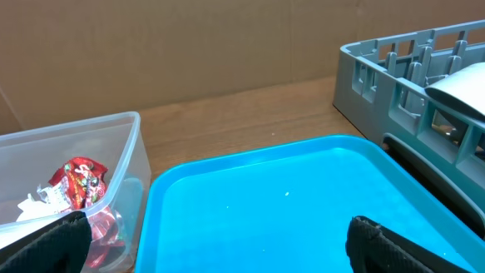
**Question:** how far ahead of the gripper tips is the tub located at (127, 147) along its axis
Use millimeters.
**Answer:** Close to 181 mm.

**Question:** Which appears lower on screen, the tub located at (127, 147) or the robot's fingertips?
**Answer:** In the photo, the robot's fingertips appear lower than the tub located at (127, 147).

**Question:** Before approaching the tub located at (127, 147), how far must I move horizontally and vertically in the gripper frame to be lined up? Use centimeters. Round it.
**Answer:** The gripper should go 10 cm left and 7 cm down.

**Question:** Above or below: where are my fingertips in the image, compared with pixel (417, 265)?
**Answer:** In the image, the fingertips are above pixel (417, 265).

